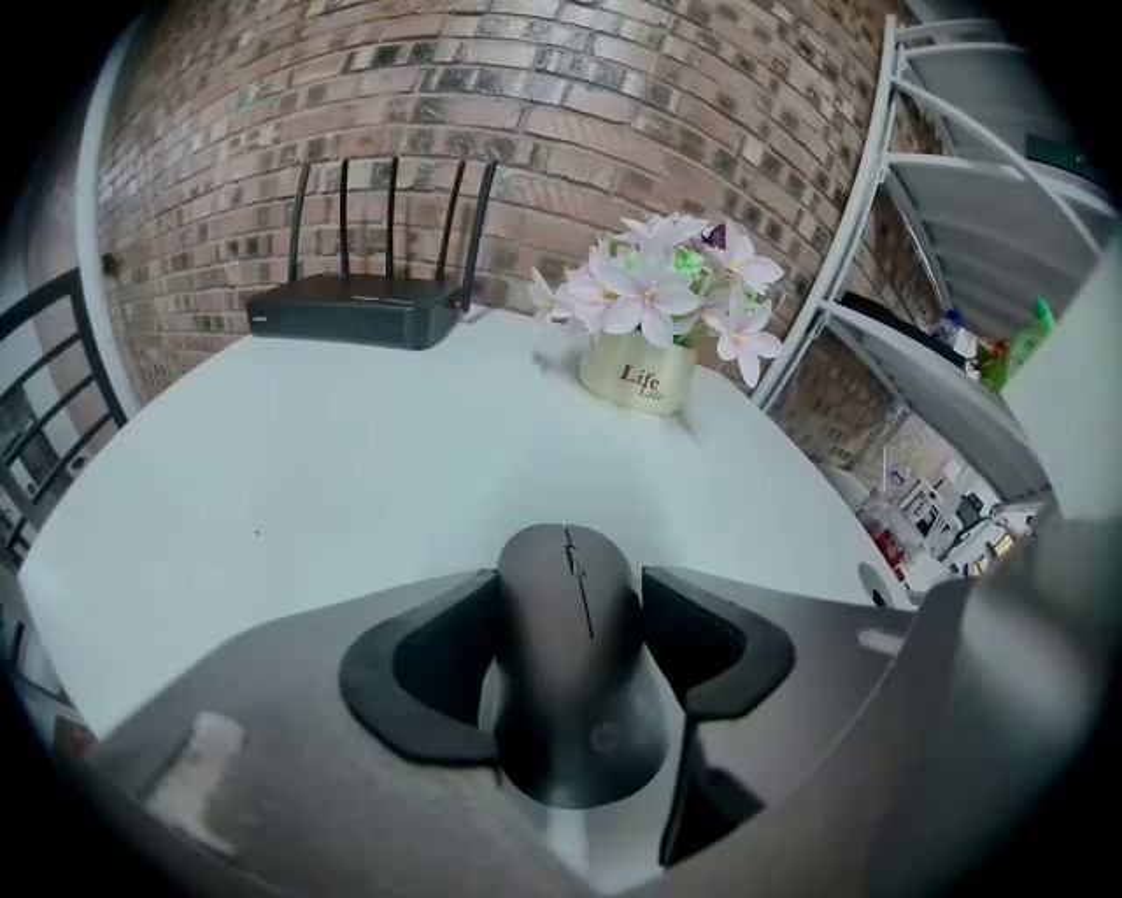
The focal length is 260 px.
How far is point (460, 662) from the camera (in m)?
0.076
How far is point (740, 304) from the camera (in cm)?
15.6
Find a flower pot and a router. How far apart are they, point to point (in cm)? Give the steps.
Flower pot: at (639, 370), depth ≈ 25.0 cm
Router: at (351, 314), depth ≈ 21.3 cm
Difference across the image ≈ 29.9 cm
Depth difference = 25.0 − 21.3 = 3.7 cm
Distance = √(difference across the image² + depth difference²) = √(29.9² + 3.7²) = 30.1 cm
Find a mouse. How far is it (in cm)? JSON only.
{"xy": [579, 684], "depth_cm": 7.6}
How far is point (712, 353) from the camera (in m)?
0.539
